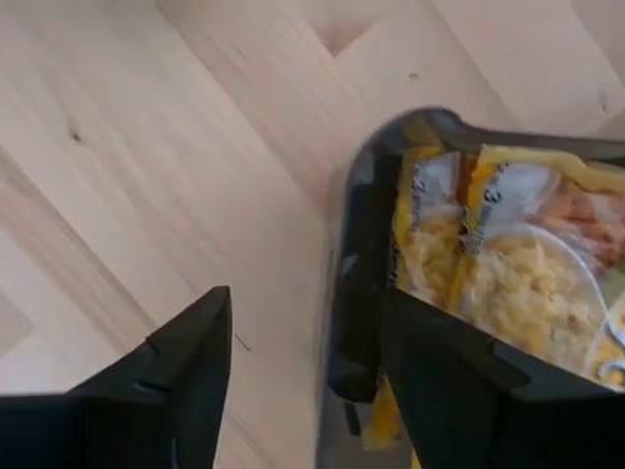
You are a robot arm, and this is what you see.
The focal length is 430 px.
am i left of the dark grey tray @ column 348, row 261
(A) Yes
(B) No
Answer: A
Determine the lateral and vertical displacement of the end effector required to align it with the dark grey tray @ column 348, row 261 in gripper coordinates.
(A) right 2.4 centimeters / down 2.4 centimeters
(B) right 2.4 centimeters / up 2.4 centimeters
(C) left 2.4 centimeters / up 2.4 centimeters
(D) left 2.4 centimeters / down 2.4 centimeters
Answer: A
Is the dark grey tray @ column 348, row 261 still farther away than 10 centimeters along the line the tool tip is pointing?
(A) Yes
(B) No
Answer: B
